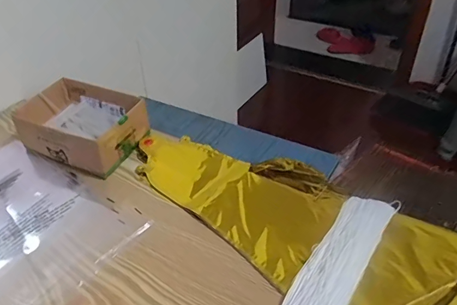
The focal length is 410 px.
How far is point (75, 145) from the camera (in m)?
0.617
